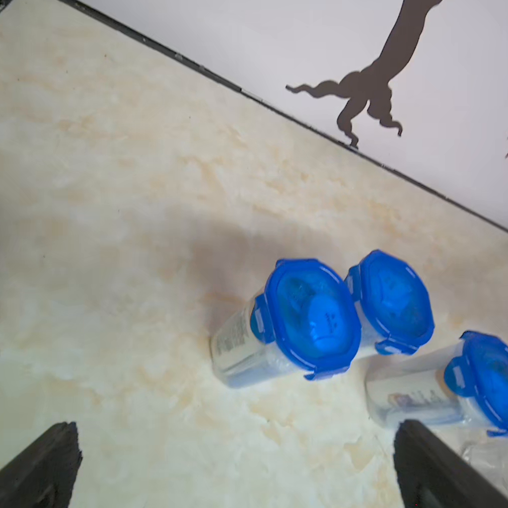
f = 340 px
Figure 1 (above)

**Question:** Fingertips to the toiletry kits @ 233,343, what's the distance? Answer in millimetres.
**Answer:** about 205 mm

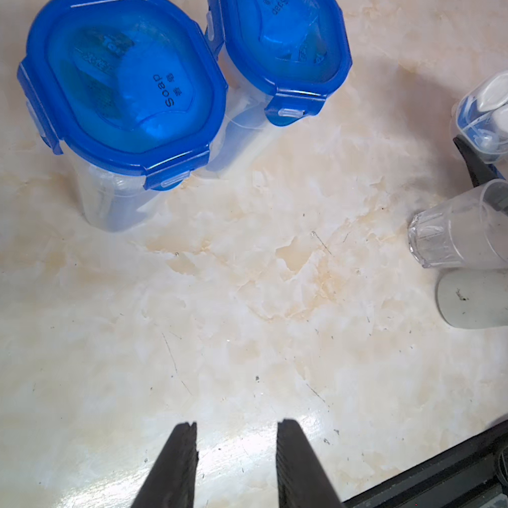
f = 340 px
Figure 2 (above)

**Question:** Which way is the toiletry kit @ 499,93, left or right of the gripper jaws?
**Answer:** right

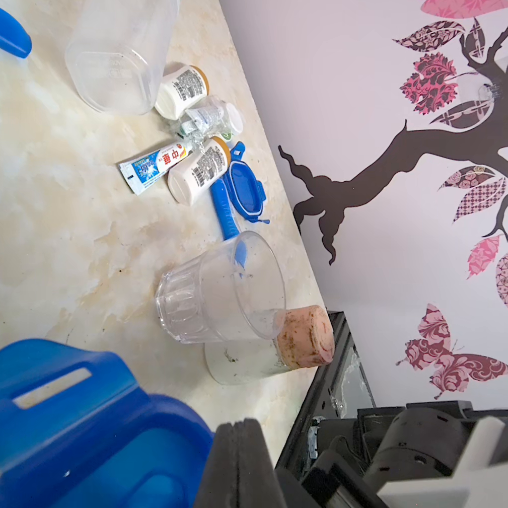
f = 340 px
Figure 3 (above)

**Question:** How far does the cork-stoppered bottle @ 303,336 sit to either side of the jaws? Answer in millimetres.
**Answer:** right: 59 mm

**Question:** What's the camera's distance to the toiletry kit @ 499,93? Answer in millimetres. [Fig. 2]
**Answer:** about 315 mm

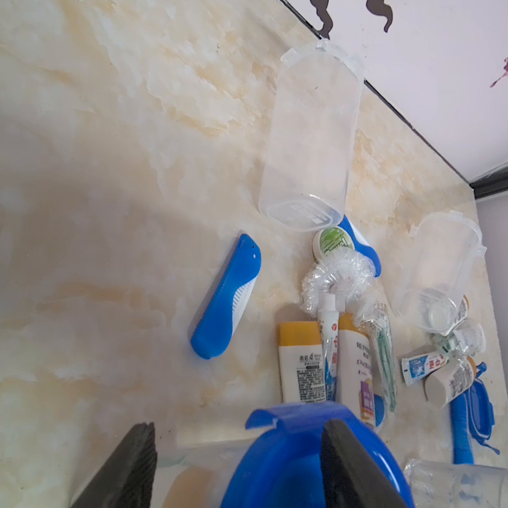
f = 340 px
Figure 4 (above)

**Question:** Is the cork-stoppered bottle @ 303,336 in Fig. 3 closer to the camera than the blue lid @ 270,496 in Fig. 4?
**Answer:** no

